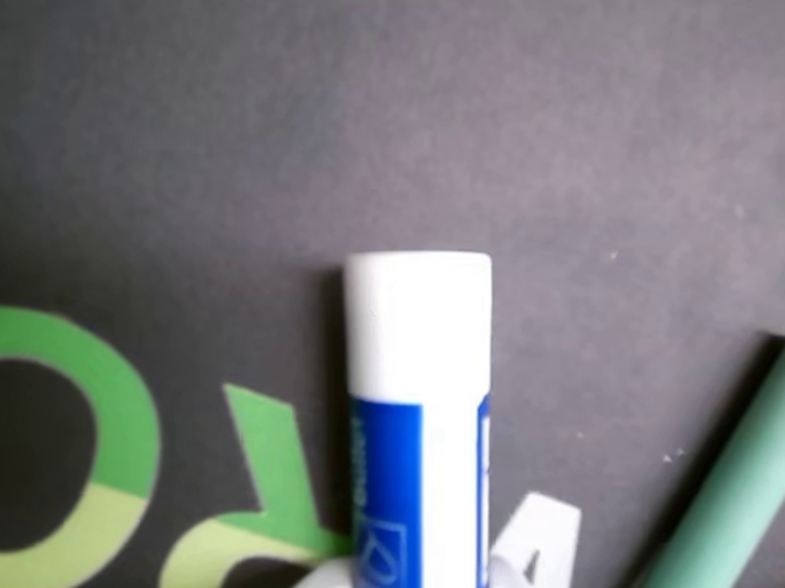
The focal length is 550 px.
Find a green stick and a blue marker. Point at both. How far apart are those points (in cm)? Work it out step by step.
Green stick: at (731, 525), depth ≈ 8.0 cm
Blue marker: at (418, 475), depth ≈ 6.5 cm
Offset across the image ≈ 4.6 cm
Depth offset = 8.0 - 6.5 = 1.5 cm
Straight-line distance = sqrt(offset across the image^2 + depth offset^2) = sqrt(4.6^2 + 1.5^2) = 4.8 cm
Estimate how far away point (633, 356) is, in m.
0.085
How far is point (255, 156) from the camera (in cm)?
7.6
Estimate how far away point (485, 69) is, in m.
0.079
